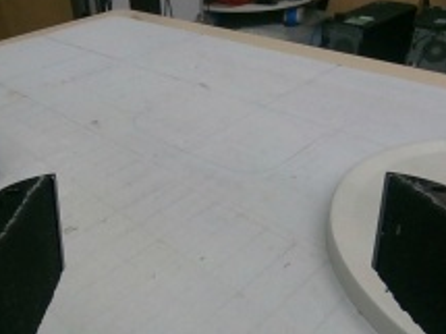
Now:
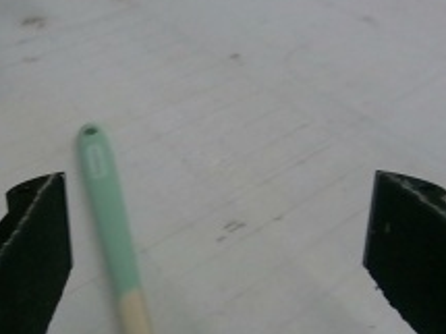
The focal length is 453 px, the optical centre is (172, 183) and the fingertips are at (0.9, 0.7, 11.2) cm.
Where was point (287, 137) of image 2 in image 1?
[121, 170]
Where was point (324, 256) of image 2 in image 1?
[131, 240]
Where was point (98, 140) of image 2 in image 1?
out of view
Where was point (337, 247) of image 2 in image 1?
[141, 234]
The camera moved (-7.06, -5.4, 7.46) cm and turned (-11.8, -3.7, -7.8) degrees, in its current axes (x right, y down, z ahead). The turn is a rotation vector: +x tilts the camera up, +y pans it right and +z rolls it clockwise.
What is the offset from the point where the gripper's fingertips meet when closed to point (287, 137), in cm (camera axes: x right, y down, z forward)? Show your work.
In image 1: (121, 170)
Lens distortion: small
With the camera's turn undone = (121, 170) rotated by (11.8, 3.7, 7.8) degrees = (158, 70)
Disparity in x = 158 - 287 = -129 px
Pixels from centre = 158 - 172 = -14 px
Depth = (focal length * move right - pixels from centre * move ahead) / disparity = (453 * (-7.06) - (-14) * 7.46) / (-129) = (-3198.18 - (-104.44)) / (-129) = -3093.74 / (-129) = 24.0 cm
Right of the camera = (x - centre x) * depth / focal length = (287 - 172) * 24.0 / 453 = 6.1 cm
Down from the camera = (y - centre y) * depth / focal length = (137 - 183) * 24.0 / 453 = -2.4 cm
Offset = (right, down, depth) - fingertips = (6.1, -2.4, 24.0) - (0.9, 0.7, 11.2) = (5.2, -3.1, 12.8) cm
If I closed now, would that point be between the fingertips? no
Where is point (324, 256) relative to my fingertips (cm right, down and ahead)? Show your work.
In image 1: (131, 240)
Lens distortion: small
With the camera's turn undone = (131, 240) rotated by (11.8, 3.7, 7.8) degrees = (160, 142)
Disparity in x = 160 - 324 = -164 px
Pixels from centre = 160 - 172 = -12 px
Depth = (focal length * move right - pixels from centre * move ahead) / disparity = (453 * (-7.06) - (-12) * 7.46) / (-164) = (-3198.18 - (-89.52)) / (-164) = -3108.66 / (-164) = 19.0 cm
Right of the camera = (x - centre x) * depth / focal length = (324 - 172) * 19.0 / 453 = 6.4 cm
Down from the camera = (y - centre y) * depth / focal length = (256 - 183) * 19.0 / 453 = 3.1 cm
Offset = (right, down, depth) - fingertips = (6.4, 3.1, 19.0) - (0.9, 0.7, 11.2) = (5.5, 2.4, 7.8) cm
If I closed now, would that point be between the fingertips? no
